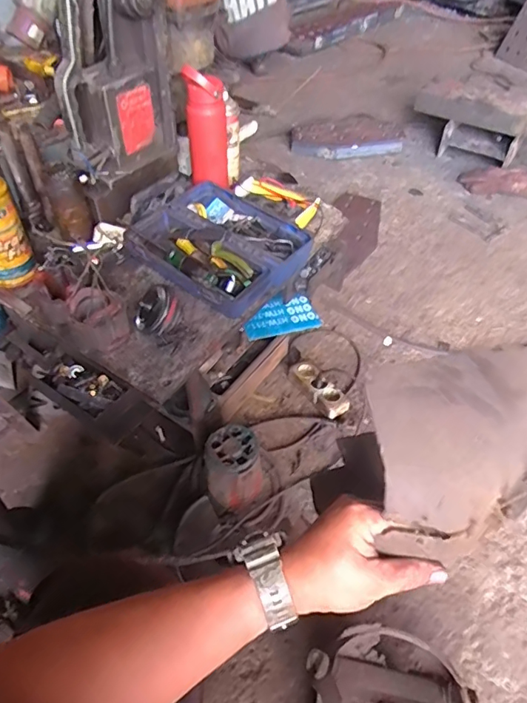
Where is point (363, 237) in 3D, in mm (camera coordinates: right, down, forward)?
(312, -358, 1553)

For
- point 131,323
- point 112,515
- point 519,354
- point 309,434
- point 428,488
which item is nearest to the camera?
point 428,488

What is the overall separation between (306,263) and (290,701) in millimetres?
748

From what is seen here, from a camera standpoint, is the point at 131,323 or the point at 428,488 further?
the point at 131,323

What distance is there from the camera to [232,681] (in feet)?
2.51

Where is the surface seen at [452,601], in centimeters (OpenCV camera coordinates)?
(32.4, 42.8, 85.1)

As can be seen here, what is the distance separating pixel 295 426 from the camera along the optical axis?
1.08 meters

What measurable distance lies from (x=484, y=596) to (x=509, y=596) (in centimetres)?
4.4

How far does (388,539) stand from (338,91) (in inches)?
81.40

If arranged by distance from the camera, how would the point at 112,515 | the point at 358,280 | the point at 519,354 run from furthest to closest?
the point at 358,280, the point at 112,515, the point at 519,354

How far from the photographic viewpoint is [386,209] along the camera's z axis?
5.454 ft

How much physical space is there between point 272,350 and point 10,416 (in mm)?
562

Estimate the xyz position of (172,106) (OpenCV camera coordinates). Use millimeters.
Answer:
(-195, -527, 1067)

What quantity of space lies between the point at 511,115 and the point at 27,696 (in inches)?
81.66

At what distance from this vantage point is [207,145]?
3.340ft

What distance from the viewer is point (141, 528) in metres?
0.92

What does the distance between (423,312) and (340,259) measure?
43.6 centimetres

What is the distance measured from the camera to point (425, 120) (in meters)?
2.08

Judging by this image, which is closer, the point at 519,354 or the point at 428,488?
the point at 428,488

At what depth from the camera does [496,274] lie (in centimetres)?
144.8

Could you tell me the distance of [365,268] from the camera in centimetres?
145.1

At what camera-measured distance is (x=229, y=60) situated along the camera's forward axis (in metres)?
2.44
